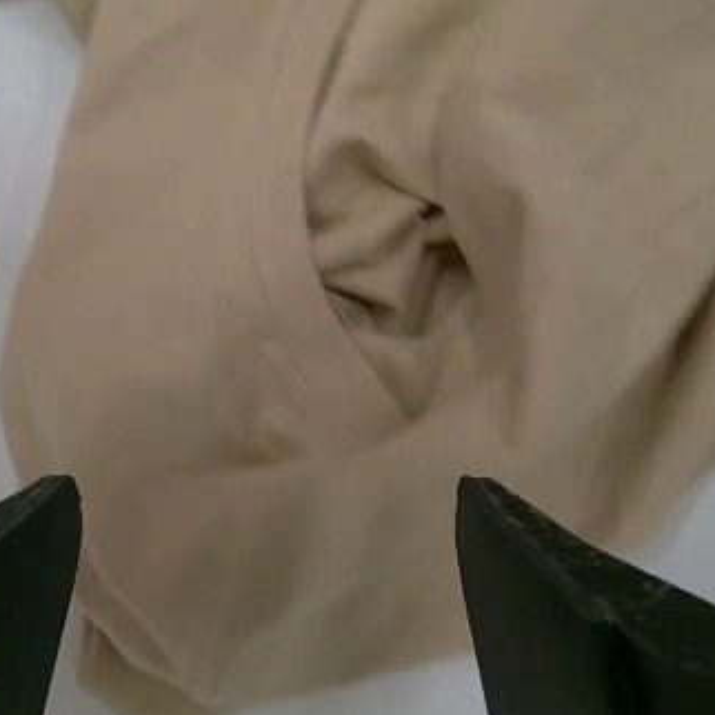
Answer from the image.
Tell me the distance from the camera to the collar.
Options: 23.6 centimeters | 44.1 centimeters
Answer: 23.6 centimeters
Which direction, left or right, aligns the end effector with the collar?
Options: right | left
Answer: right
